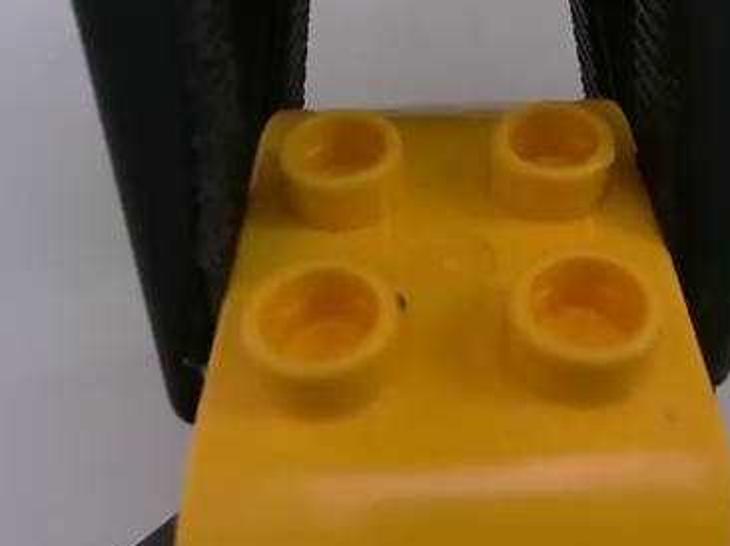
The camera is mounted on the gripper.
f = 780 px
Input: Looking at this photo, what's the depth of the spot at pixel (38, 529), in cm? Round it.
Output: 12 cm
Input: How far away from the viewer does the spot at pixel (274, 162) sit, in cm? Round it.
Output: 7 cm
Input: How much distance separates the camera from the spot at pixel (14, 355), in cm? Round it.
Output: 14 cm
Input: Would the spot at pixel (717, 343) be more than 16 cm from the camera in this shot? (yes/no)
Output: No
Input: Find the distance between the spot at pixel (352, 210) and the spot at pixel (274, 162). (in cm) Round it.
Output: 1 cm
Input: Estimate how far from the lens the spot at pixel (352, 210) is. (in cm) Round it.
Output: 6 cm
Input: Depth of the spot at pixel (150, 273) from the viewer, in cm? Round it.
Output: 6 cm
